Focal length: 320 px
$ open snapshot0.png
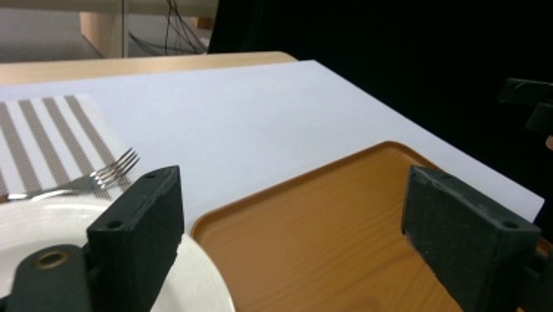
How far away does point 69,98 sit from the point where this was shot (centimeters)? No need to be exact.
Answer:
38 cm
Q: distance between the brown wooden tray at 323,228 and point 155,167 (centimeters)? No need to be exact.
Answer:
19 cm
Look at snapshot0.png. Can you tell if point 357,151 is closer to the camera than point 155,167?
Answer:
nope
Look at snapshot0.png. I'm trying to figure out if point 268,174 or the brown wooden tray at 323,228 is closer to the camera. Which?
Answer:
the brown wooden tray at 323,228
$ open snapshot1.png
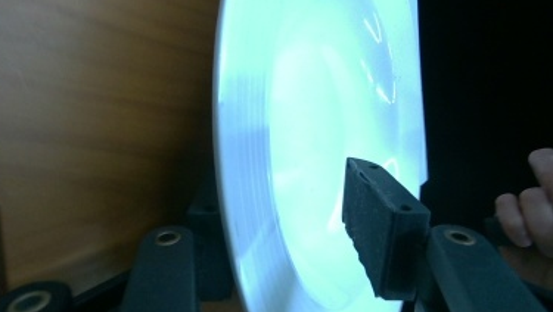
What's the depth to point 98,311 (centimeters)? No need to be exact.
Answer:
6 cm
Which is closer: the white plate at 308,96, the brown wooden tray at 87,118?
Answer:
the brown wooden tray
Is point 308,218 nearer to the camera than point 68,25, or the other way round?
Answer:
point 68,25
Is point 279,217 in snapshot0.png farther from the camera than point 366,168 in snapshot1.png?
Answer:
yep
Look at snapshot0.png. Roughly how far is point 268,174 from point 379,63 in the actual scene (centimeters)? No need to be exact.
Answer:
87 cm
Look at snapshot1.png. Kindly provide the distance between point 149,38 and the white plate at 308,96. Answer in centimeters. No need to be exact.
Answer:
8 cm
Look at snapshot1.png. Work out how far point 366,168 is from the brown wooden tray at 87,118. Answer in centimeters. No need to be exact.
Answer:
8 cm
